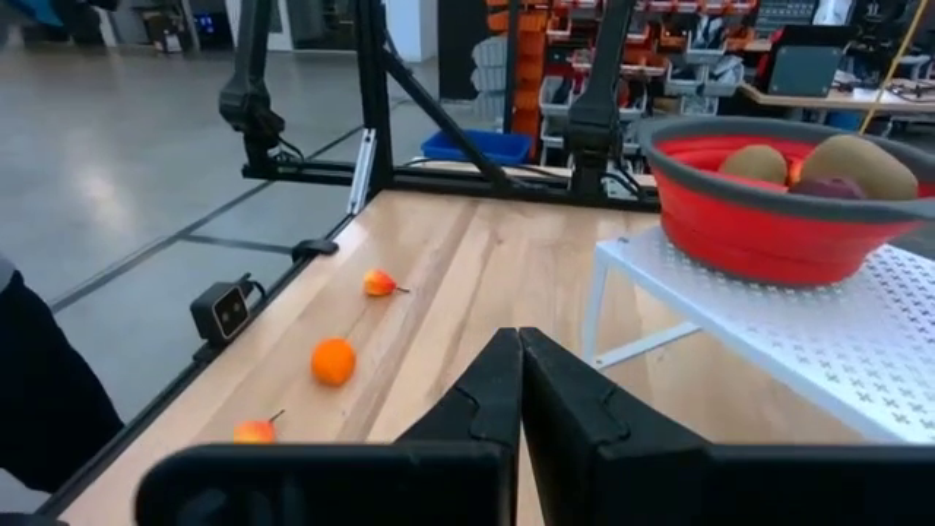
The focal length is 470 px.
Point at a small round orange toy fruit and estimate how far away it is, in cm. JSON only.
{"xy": [332, 355], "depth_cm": 43.1}
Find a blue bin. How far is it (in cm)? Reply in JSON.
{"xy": [504, 146], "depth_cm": 256.3}
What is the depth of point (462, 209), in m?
0.78
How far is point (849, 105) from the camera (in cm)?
187.9
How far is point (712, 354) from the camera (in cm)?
47.8
